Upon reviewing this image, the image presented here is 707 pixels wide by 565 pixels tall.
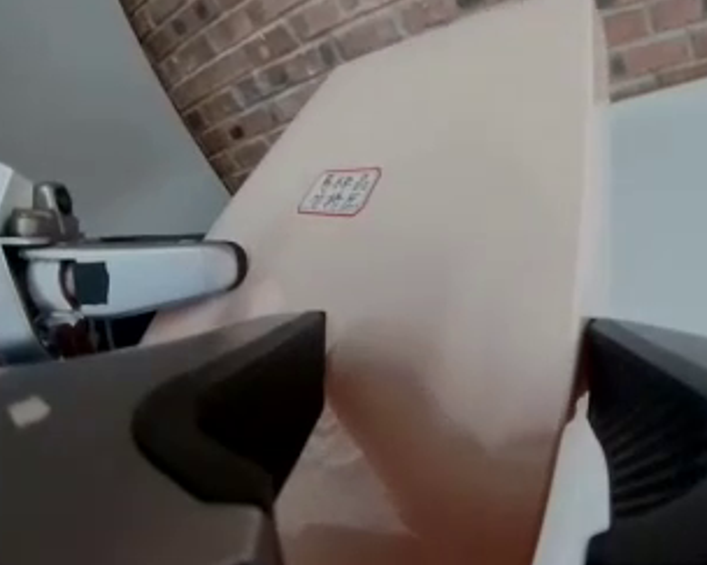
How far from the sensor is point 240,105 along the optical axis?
65.1 cm

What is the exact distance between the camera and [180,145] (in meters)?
0.646

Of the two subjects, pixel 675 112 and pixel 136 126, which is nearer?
pixel 675 112

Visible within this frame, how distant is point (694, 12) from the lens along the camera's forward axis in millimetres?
234

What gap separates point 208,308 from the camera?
6.70 inches

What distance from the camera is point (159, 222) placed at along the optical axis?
24.36 inches

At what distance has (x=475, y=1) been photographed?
0.357m

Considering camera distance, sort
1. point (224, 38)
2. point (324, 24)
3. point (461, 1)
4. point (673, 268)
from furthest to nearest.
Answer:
point (224, 38)
point (324, 24)
point (461, 1)
point (673, 268)

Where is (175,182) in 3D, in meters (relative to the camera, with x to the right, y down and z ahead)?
(-0.339, -0.164, 0.642)

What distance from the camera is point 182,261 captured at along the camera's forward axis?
171 mm

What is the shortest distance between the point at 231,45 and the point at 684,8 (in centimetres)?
77.2

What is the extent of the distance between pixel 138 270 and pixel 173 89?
0.724 metres

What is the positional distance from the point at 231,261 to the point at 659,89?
0.602 meters

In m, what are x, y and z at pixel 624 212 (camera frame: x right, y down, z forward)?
(0.267, -0.052, 0.281)

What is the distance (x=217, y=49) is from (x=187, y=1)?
0.112m

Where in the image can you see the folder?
[452, 235]

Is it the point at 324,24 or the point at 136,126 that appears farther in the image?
the point at 136,126

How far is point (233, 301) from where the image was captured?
0.164 metres
